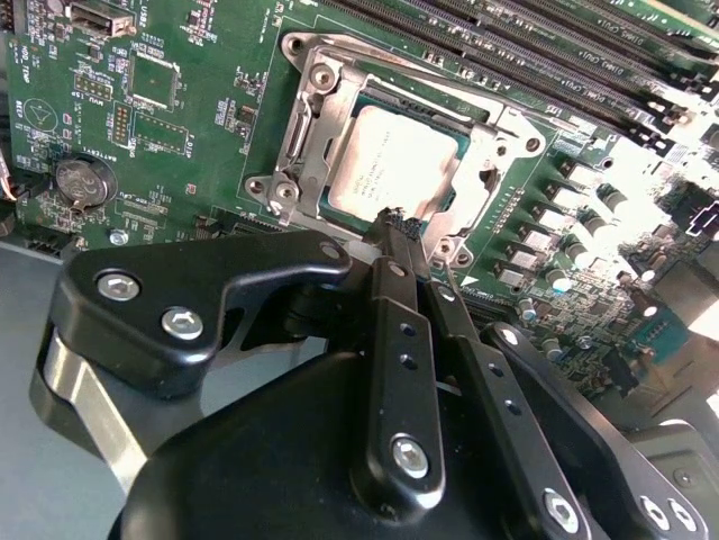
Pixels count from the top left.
Prompt: Please tell me whether the silvery-dark thin metal cpu cover at <302, 147> or the point at <98, 411> is farther from the camera. Use a full sentence.
Response: Depth comparison of the silvery-dark thin metal cpu cover at <302, 147> and the point at <98, 411>: the farther is the silvery-dark thin metal cpu cover at <302, 147>.

Prompt: Need the closer of the point at <437, 350> and the glossy green circuit board at <201, 68> to the camera. Use a full sentence.
Response: Of the glossy green circuit board at <201, 68> and the point at <437, 350>, the one nearer the lens is the point at <437, 350>.

Prompt: For this image, determine the depth of the point at <138, 269>. Use a full sentence.
Response: Seen from the camera, the point at <138, 269> lies at a depth of 3.1 inches.

Prompt: Compare the depth of the point at <494, 98> and the point at <709, 236>. Which is farther? Use a full sentence.
Response: Depth comparison of the point at <494, 98> and the point at <709, 236>: the farther is the point at <709, 236>.

Prompt: From the camera, how far is the dull silver-grey square metal cpu at <389, 168>? Use a full sentence.
Response: In camera coordinates, the dull silver-grey square metal cpu at <389, 168> has a depth of 6.6 inches.

